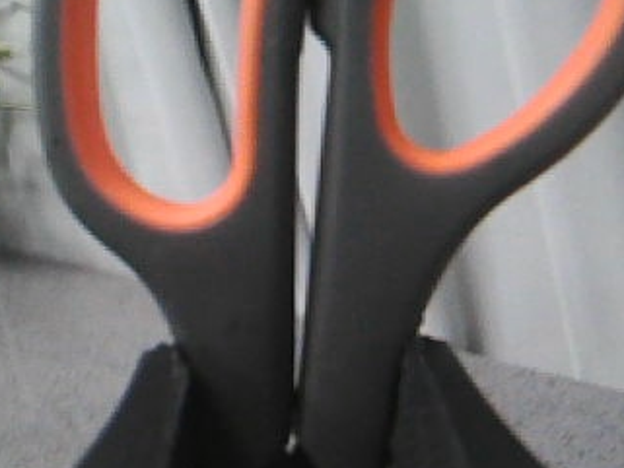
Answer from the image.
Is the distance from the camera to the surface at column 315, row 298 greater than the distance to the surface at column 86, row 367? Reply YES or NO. NO.
